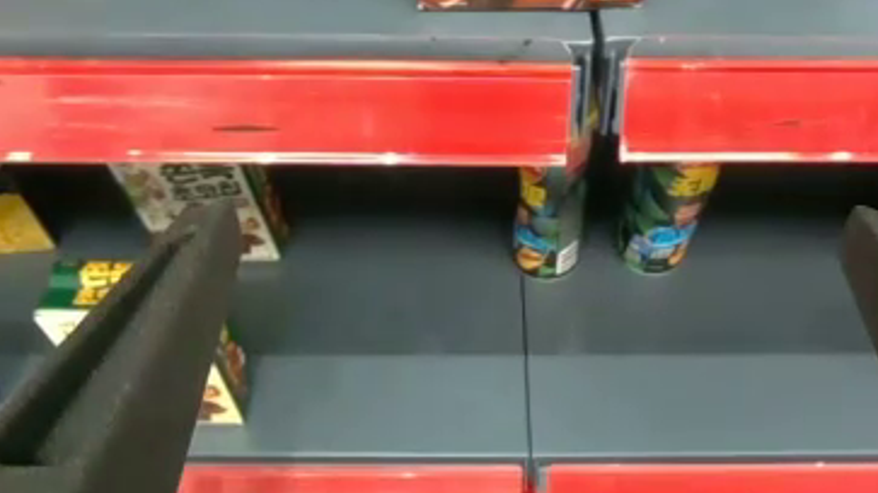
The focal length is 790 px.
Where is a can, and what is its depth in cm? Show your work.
Pixel: (668, 192)
Edge pixels: (627, 197), (694, 225)
Apparent size = sqrt((694 - 627)^2 + (225 - 197)^2) = 73 px
Physical size: about 5.9 cm
Distance from the camera = focal length * physical size / apparent size = 790 * 5.9 / 73 = 63.8 cm
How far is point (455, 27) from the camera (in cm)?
30.6
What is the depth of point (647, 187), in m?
0.64
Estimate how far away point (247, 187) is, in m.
0.64
